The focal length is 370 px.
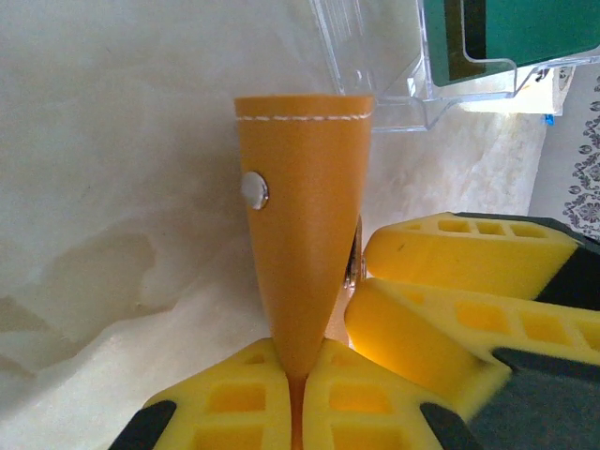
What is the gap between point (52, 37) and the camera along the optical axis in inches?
2.75

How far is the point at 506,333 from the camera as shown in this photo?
7.4cm

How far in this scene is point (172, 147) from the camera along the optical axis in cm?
9.4

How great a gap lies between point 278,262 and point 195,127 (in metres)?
0.050

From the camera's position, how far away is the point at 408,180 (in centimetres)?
20.2

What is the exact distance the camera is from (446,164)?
241 mm

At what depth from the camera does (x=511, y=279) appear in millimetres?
119

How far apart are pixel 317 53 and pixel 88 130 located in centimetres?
8.0

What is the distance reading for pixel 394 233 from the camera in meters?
0.124

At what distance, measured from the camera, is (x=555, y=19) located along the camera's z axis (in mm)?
119

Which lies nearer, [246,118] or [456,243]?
[246,118]

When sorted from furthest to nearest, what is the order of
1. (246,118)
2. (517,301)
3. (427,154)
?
(427,154) > (517,301) > (246,118)

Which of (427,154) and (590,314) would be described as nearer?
(590,314)

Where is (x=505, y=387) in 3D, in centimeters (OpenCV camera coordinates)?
(3.8, 2.9, 6.5)

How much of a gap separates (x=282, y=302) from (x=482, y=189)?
0.994ft

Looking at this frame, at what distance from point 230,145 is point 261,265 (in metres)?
0.048

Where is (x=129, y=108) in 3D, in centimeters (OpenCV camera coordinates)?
(-3.7, -2.7, 8.4)

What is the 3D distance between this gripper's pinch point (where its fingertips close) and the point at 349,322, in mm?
18

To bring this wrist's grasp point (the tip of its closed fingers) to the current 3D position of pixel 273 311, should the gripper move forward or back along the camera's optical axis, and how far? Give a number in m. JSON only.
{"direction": "back", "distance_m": 0.020}

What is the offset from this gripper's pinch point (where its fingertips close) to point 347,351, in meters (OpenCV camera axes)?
(0.011, -0.006, -0.010)

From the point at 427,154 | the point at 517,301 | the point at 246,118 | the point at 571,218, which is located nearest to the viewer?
the point at 246,118

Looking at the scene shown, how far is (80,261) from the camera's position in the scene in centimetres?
8.3

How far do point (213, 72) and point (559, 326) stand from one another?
0.100m

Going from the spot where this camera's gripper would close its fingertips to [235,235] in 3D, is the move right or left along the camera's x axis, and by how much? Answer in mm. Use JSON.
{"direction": "left", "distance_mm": 19}

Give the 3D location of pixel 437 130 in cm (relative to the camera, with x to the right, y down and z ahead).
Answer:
(8.5, -5.8, 21.8)

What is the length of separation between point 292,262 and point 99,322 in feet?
0.180

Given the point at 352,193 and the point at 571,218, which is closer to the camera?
the point at 352,193
